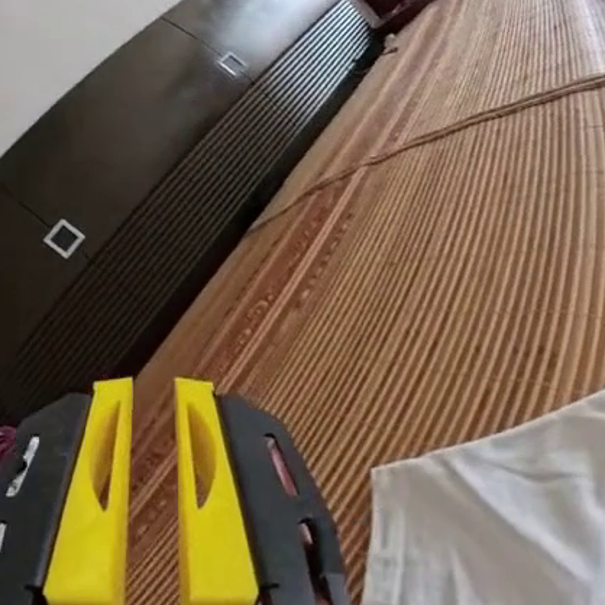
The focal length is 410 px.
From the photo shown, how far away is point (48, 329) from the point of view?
99.8cm

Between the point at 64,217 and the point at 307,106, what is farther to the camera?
the point at 307,106

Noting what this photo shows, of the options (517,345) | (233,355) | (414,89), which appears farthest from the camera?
(414,89)

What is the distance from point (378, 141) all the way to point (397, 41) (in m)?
1.018

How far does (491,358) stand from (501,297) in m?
0.063

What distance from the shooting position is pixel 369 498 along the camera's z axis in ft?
0.985

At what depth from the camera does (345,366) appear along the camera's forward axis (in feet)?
1.431

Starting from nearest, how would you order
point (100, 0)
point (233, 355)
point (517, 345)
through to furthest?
point (517, 345) → point (233, 355) → point (100, 0)

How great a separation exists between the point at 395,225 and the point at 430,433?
1.056 feet

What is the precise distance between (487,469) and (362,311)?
251 millimetres

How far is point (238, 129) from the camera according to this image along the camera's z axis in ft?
4.469

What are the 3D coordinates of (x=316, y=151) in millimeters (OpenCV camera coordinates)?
(59, -441, 1194)

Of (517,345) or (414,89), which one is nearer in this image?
(517,345)

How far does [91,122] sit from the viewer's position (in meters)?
1.106

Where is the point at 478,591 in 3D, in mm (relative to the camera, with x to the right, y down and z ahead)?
(117, 159, 201)

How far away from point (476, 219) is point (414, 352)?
17.6cm

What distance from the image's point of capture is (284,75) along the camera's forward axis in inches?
58.76

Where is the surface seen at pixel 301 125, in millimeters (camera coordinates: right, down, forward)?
(29, -664, 1505)

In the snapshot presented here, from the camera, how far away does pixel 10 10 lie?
0.992 metres

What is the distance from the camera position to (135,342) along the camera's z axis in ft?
3.709

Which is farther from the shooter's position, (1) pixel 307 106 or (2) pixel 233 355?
(1) pixel 307 106

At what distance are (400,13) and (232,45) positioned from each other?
984 millimetres

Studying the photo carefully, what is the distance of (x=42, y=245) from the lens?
3.302 feet
